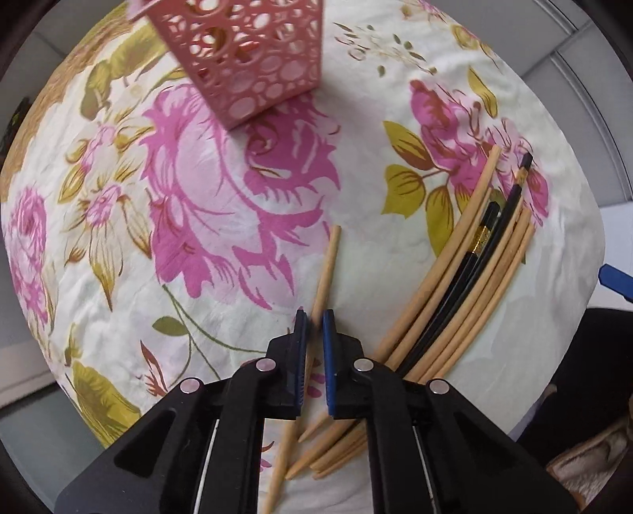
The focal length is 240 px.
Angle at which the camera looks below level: 88 degrees
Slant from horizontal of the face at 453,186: 0 degrees
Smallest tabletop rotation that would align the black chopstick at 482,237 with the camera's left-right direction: 55 degrees
